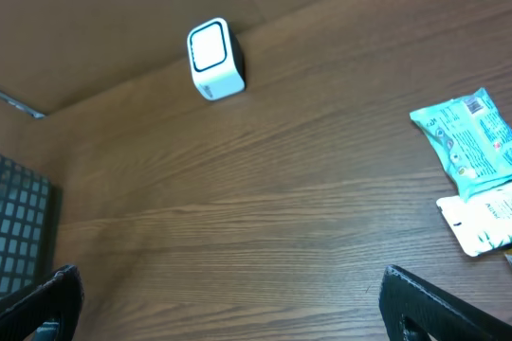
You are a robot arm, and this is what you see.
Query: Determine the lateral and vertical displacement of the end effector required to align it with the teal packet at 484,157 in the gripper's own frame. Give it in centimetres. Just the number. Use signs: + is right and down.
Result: [+28.0, +5.7]
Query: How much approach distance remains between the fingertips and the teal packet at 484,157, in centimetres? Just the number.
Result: 24.3
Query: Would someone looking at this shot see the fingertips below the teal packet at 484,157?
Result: yes
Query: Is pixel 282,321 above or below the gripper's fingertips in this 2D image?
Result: below
